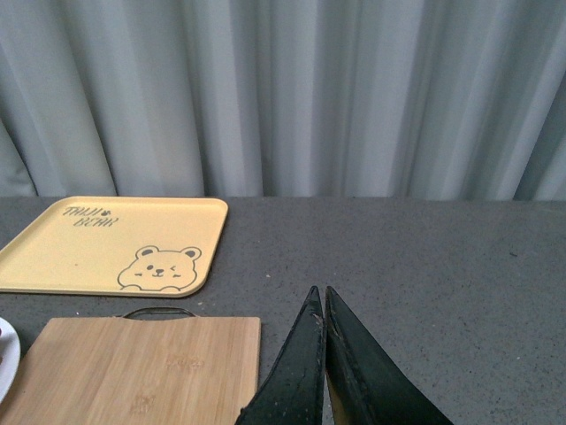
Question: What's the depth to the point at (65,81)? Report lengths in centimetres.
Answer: About 53.5 cm.

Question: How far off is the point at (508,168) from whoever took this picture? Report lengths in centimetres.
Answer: Depth: 60.4 cm.

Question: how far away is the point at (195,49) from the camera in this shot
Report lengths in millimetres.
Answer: Around 543 mm.

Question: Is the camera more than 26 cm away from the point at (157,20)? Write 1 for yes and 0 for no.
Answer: 1

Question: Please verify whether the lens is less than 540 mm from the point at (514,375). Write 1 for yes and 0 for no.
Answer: 1

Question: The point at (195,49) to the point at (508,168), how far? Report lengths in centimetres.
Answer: That's roughly 55.8 cm.

